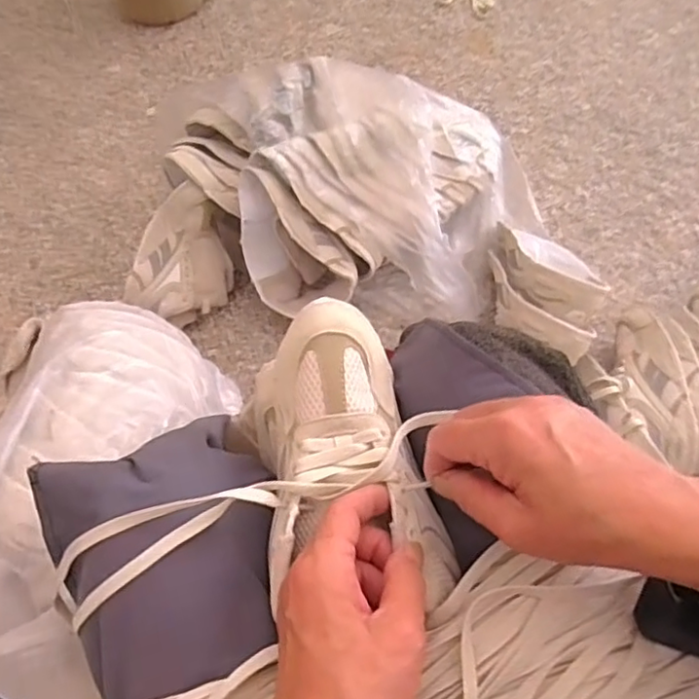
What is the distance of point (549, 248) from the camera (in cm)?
89.6

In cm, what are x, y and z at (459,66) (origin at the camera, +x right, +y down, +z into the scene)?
(19.3, -49.7, 109.3)

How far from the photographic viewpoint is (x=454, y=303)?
2.596ft

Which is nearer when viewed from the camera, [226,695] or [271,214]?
[226,695]

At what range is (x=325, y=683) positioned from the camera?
0.840 ft

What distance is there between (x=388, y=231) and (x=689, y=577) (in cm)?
62.7

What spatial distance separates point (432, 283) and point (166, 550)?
531 millimetres

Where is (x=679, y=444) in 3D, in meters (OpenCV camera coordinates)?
(0.371, 0.107, 0.701)

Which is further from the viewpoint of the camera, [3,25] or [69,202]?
[3,25]

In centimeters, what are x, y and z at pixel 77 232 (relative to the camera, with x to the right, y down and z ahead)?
(-43.2, -18.6, 98.8)

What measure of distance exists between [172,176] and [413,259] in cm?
35.6

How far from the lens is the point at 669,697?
293 mm

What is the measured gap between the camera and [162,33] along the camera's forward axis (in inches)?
45.51

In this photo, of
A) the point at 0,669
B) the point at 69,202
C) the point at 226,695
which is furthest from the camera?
the point at 69,202

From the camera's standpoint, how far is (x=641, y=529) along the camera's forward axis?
0.260 meters

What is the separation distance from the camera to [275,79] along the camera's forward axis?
2.687 feet

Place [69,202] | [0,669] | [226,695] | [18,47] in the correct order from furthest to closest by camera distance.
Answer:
[18,47]
[69,202]
[0,669]
[226,695]

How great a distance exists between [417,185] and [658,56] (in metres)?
0.636

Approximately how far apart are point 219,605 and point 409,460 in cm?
13.4

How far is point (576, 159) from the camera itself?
3.304 feet

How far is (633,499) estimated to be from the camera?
26.5cm

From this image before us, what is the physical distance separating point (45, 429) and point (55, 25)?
0.978 metres

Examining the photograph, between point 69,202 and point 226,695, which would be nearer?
point 226,695
